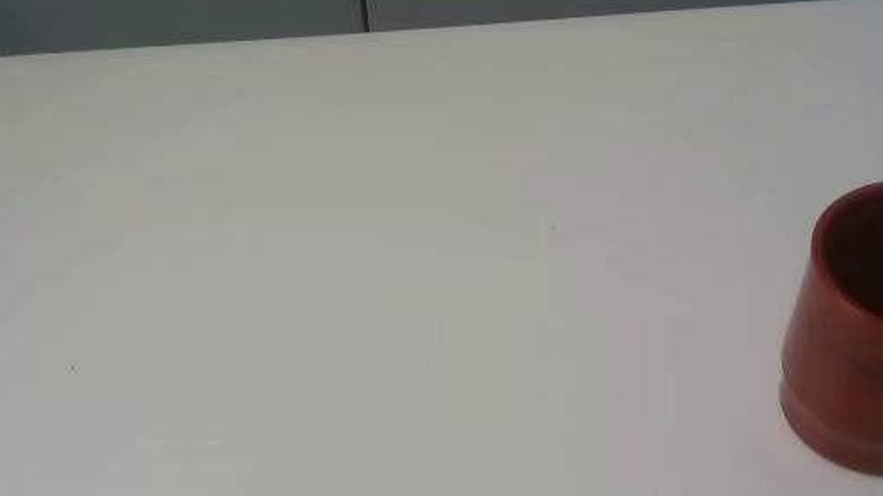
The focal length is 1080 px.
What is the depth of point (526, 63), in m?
0.630
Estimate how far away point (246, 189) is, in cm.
58.0
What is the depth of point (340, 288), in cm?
52.6
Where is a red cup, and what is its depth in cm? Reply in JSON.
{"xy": [875, 328], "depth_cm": 37.5}
